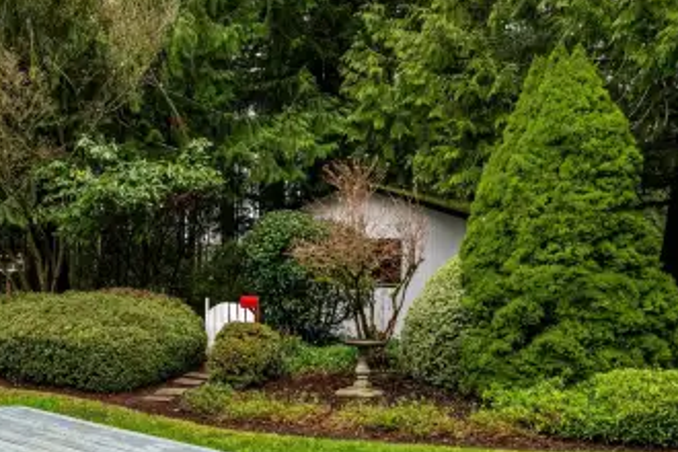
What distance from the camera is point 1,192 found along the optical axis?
894cm

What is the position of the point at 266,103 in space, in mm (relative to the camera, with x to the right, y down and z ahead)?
(-1385, -2254, 14241)

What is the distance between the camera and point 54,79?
8.96 metres

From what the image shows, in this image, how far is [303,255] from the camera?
334 inches

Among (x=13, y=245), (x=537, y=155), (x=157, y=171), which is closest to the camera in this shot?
(x=537, y=155)

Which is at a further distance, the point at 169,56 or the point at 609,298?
the point at 169,56

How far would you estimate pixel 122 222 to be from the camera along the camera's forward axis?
440 inches

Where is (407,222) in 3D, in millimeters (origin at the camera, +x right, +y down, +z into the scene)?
(830, -26, 9898)

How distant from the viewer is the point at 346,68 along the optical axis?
13.9 metres

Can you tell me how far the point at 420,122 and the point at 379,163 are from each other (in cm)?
181

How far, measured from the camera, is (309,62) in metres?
14.7

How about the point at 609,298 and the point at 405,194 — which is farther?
the point at 405,194

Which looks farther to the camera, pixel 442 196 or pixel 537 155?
pixel 442 196

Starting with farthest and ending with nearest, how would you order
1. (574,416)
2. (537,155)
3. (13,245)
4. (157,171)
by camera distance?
(13,245), (157,171), (537,155), (574,416)

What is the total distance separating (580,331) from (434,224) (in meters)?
5.18

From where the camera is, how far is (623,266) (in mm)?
7167

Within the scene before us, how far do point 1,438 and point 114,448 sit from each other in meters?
0.83

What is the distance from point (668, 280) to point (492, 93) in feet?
11.0

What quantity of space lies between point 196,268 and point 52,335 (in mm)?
4565

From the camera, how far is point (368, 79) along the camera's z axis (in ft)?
37.9

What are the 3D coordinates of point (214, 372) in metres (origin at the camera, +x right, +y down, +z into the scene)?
(-1.28, 1.51, 7.65)

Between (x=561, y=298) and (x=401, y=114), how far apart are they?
15.8 feet

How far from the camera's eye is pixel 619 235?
725 cm
